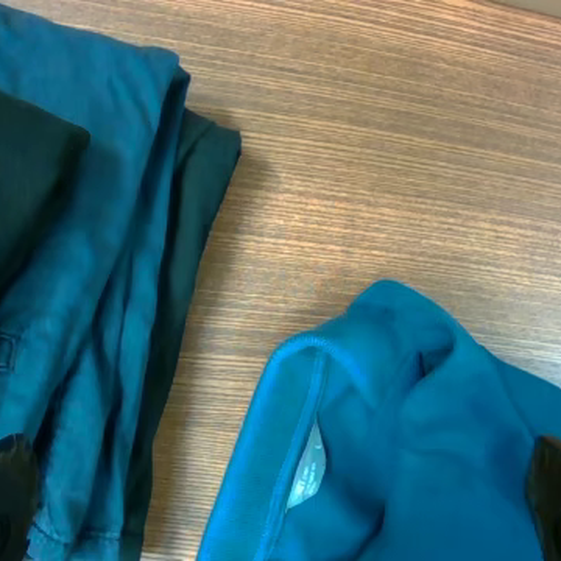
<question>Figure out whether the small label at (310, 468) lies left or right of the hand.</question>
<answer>Right, that's it.</answer>
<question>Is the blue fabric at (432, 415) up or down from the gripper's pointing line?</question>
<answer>The gripper should go down.</answer>
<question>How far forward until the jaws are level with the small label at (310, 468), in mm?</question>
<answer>The small label at (310, 468): 127 millimeters.</answer>
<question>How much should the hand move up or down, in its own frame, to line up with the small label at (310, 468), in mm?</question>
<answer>It's 135 millimeters down in the gripper's frame.</answer>
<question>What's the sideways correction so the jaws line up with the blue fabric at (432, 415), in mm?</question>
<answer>About 75 millimeters right.</answer>
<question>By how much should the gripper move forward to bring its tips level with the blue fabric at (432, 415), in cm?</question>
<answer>About 13.0 centimeters, forward only.</answer>
